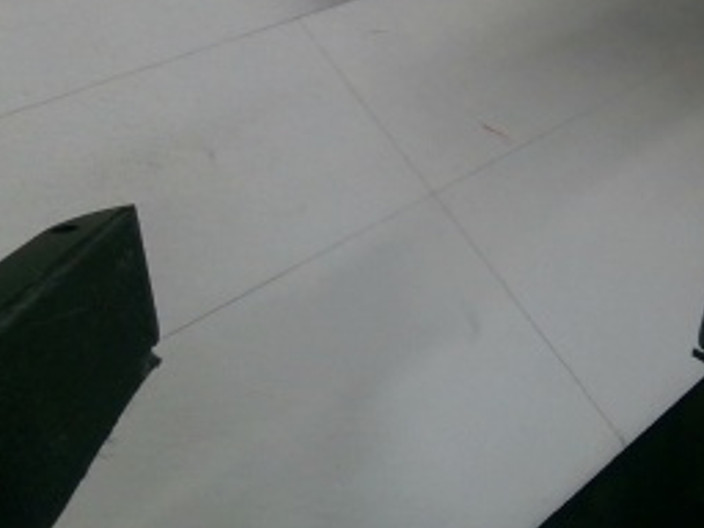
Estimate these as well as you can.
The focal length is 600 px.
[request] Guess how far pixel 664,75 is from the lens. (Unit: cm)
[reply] 26.7 cm
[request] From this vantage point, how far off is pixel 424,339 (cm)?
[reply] 19.1 cm
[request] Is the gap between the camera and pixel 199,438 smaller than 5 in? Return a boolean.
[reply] False
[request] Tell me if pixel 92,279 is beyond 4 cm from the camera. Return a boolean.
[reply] True
